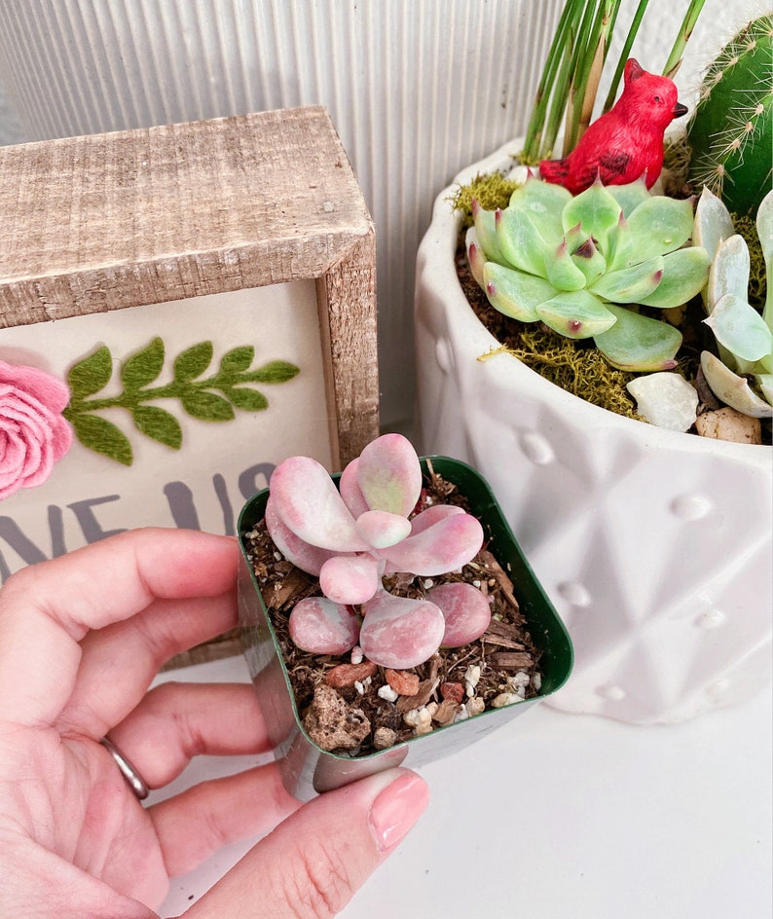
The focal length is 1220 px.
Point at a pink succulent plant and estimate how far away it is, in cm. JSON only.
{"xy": [373, 553], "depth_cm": 25.9}
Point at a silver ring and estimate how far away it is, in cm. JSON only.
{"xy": [127, 770], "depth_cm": 33.3}
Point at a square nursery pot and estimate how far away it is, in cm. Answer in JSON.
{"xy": [423, 749], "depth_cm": 26.5}
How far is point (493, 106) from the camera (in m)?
0.31
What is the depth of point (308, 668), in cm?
26.5
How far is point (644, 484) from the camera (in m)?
0.27
